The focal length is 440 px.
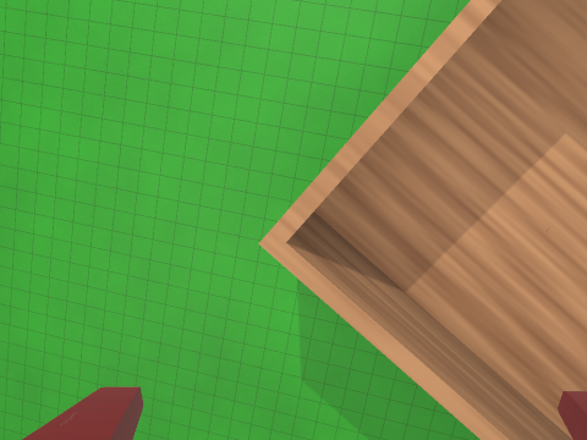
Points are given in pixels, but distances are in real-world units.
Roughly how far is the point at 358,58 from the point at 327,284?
113 millimetres

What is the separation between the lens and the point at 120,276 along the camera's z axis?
238mm

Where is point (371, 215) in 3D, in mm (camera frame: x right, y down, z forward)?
(37, -2, 209)

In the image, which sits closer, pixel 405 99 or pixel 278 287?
pixel 405 99

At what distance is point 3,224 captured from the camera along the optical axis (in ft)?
0.80

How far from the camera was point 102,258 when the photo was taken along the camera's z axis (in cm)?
23.8

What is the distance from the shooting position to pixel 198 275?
23.1cm

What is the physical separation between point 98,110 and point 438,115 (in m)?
0.17

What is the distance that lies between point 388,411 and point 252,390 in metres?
0.07

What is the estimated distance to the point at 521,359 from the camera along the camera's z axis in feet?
0.69

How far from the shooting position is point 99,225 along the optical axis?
0.769 ft

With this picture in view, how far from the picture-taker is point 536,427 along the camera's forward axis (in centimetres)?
18.0

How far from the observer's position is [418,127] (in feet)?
0.65

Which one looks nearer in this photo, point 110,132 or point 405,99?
point 405,99

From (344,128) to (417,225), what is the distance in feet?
0.19

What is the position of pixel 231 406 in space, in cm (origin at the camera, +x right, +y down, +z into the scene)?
(-3.4, 10.2, 24.1)

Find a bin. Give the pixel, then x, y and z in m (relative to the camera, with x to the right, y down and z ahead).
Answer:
[517, 215], at (0.101, -0.002, 0.199)
